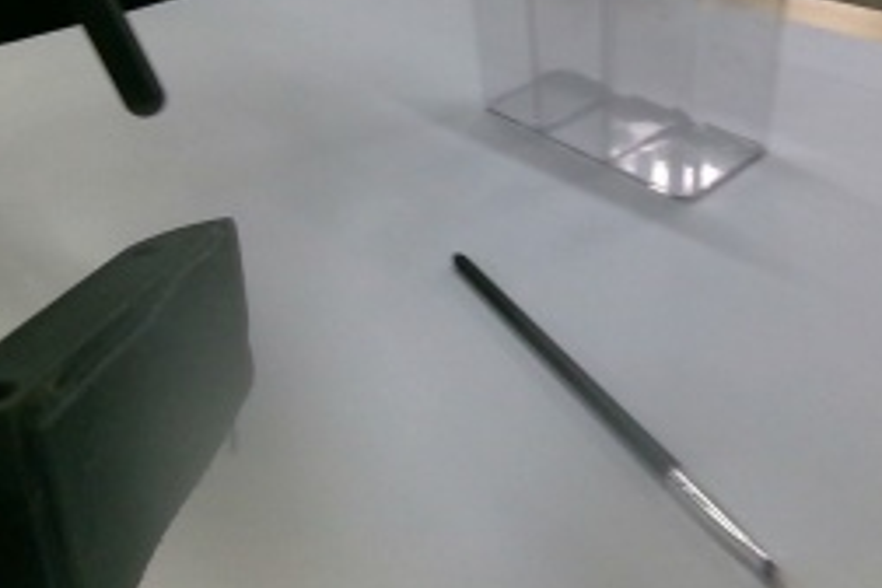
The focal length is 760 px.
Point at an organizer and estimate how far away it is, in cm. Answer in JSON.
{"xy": [635, 29], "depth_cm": 27.3}
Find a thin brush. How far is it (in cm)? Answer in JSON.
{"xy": [607, 414], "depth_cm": 21.1}
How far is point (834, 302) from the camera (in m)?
0.25
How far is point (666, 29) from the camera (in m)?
0.26
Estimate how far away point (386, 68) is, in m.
0.42
